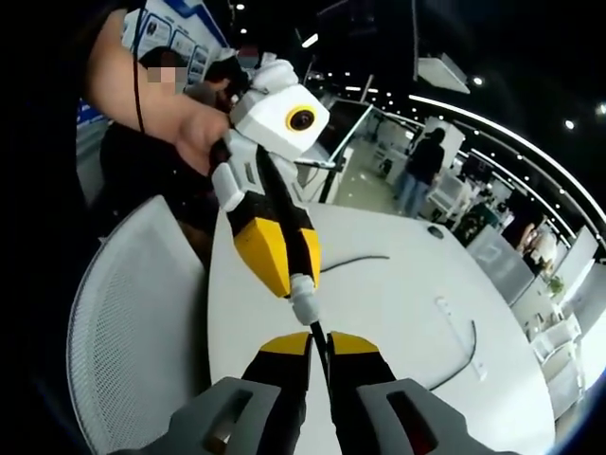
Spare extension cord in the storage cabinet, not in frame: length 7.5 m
Operator: Estimate the distance between the camera and the surface at (433,113). Use feet. Round it. Format: JSON
Robot: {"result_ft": 13}
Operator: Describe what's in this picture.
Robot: A fisheye view over a white table shows gripper jaws with yellow tips at the bottom, a person holding a white, yellow and black handheld device, a mesh chair on the left, and a busy office-like room behind.
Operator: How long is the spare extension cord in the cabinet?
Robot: 7.5 m
Operator: Out of the surface at (397,248) and the point at pixel (303,301), which one is the farther away? Format: JSON
Robot: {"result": "surface at (397,248)"}
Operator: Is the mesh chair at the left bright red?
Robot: No, the mesh chair on the left is grey.
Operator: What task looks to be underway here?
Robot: A black cable is apparently being handled between two grippers above the table.
